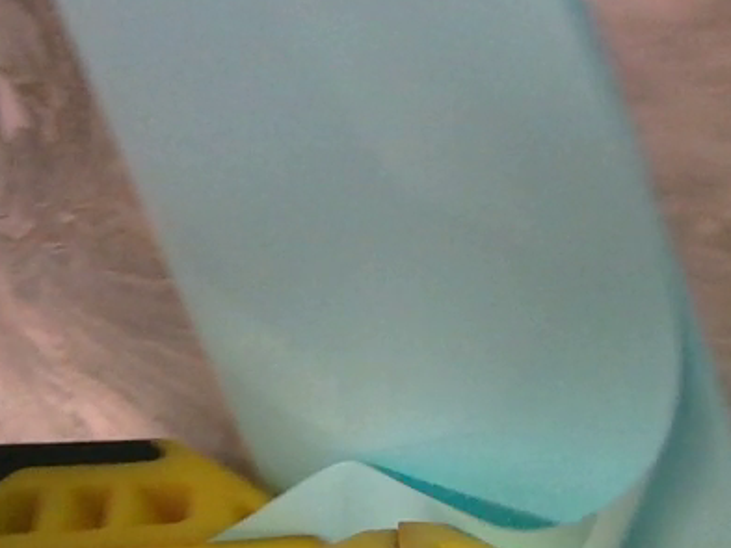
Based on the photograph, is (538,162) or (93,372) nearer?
(538,162)

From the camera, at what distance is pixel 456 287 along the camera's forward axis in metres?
0.094

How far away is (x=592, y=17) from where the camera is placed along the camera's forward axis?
6.9 centimetres

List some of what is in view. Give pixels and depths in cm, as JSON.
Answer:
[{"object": "curled sheet", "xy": [389, 214], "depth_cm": 10.0}]

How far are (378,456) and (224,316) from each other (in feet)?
0.145

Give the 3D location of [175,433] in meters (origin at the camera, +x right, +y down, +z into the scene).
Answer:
(-0.046, 0.039, 0.176)

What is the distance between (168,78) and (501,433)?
0.087m

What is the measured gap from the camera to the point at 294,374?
5.10 inches

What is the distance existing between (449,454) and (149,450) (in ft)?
0.218

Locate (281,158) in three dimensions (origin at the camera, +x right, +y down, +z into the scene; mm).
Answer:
(-13, -18, 115)

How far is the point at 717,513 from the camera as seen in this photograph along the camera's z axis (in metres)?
0.073

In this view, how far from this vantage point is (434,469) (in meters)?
0.108

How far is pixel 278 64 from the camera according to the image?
0.109 meters

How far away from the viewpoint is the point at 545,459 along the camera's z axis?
0.090 m

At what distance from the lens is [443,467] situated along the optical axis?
106mm

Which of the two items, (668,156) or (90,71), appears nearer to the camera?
(668,156)

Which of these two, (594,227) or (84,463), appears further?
(84,463)

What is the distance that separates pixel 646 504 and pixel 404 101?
5.6 centimetres
